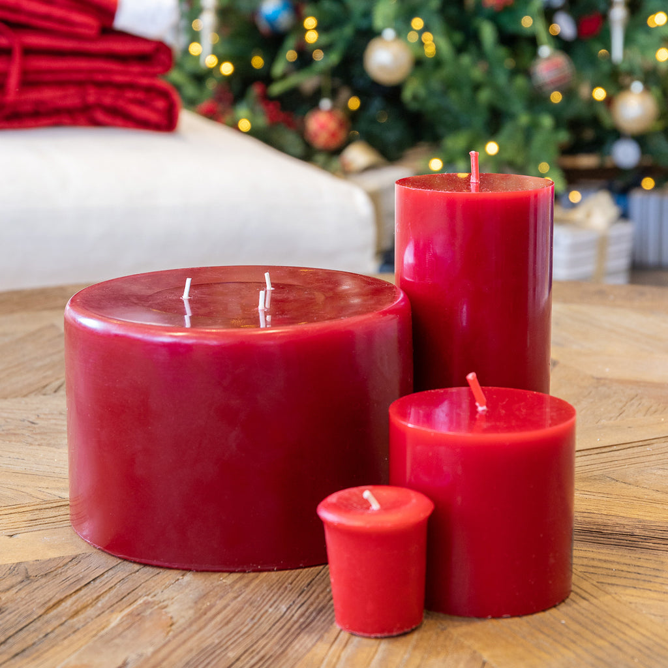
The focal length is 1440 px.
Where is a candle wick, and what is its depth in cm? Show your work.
Position in the image: (474, 171)
Endpoints: (473, 151), (475, 192)
Size in the image = sqrt((475 - 473)^2 + (192 - 151)^2) = 41 px
Real size ≈ 2.0 cm
Depth = focal length * real size / size in the image = 1440 * 2.0 / 41 = 70.2 cm
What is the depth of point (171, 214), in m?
1.47
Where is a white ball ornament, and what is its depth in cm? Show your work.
Position in the image: (388, 59)
Endpoints: (383, 30), (394, 85)
Size in the image = sqrt((394 - 383)^2 + (85 - 30)^2) = 56 px
Real size ≈ 8.2 cm
Depth = focal length * real size / size in the image = 1440 * 8.2 / 56 = 210.9 cm
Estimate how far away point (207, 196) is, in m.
1.49
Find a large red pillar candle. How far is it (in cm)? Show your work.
Position in the image: (227, 411)
Endpoints: (70, 485), (409, 323)
Size in the image = sqrt((409 - 70)^2 + (485 - 323)^2) = 376 px
Real size ≈ 17.2 cm
Depth = focal length * real size / size in the image = 1440 * 17.2 / 376 = 65.9 cm
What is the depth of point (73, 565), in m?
0.66
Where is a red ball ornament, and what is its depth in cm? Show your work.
Position in the image: (326, 128)
Endpoints: (306, 114), (344, 141)
Size in the image = sqrt((344 - 306)^2 + (141 - 114)^2) = 47 px
Real size ≈ 7.6 cm
Depth = focal length * real size / size in the image = 1440 * 7.6 / 47 = 232.9 cm
